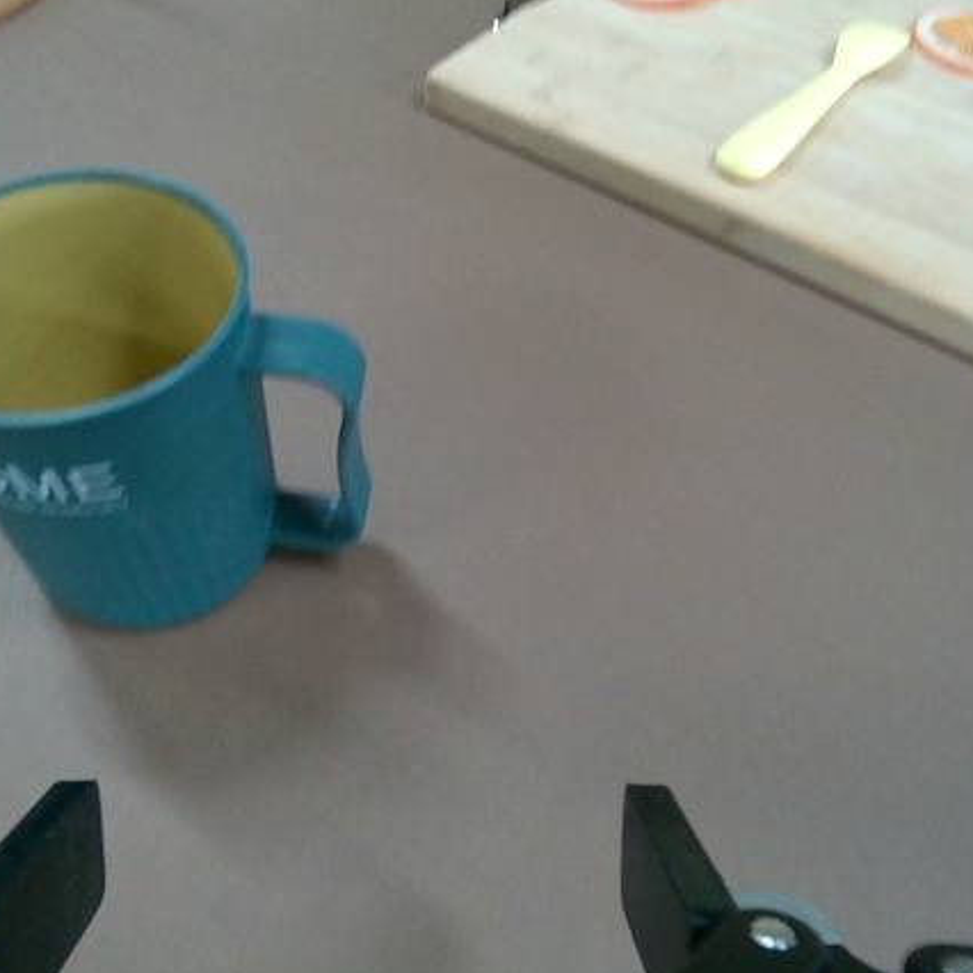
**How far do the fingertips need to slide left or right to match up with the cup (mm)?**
55mm to the left, approximately.

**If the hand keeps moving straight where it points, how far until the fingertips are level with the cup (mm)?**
19mm along the approach axis.

